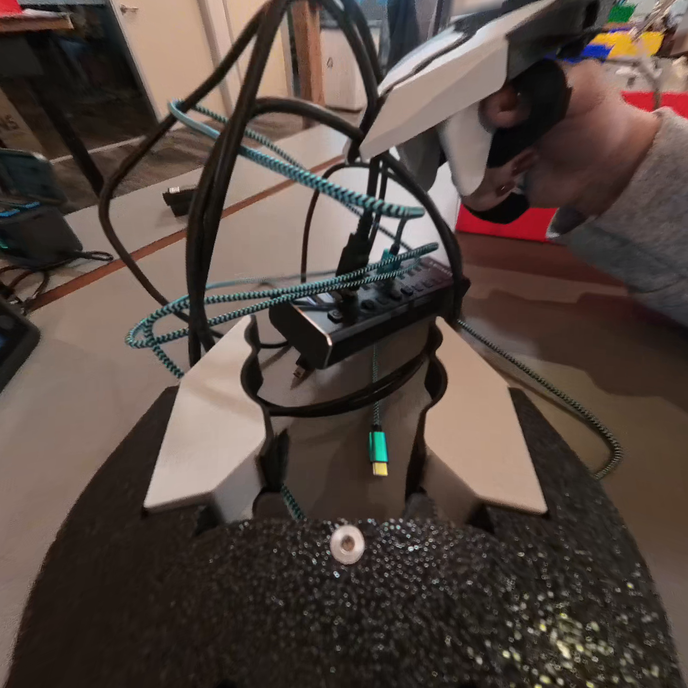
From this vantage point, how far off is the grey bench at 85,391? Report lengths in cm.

20.1 centimeters.

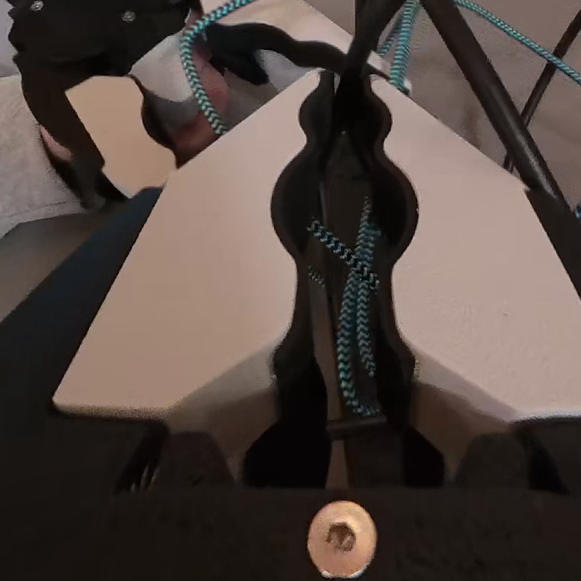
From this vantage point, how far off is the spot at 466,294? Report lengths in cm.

7.9 centimeters.

